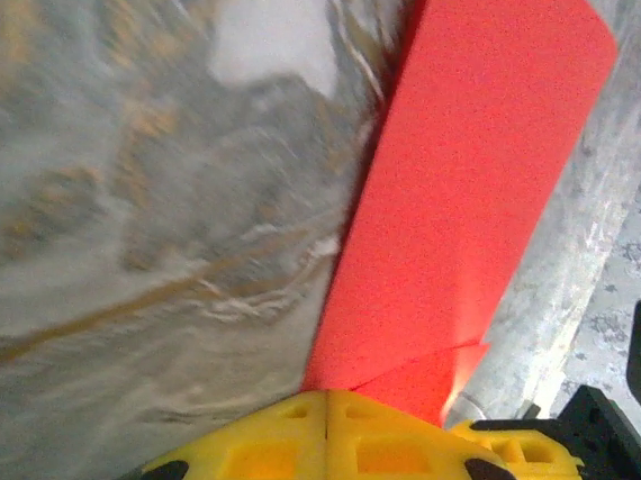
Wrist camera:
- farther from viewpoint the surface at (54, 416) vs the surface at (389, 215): the surface at (389, 215)
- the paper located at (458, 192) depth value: 103 millimeters
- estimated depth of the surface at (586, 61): 116 millimeters
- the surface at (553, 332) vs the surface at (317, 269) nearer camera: the surface at (317, 269)
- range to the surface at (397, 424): 73 millimeters
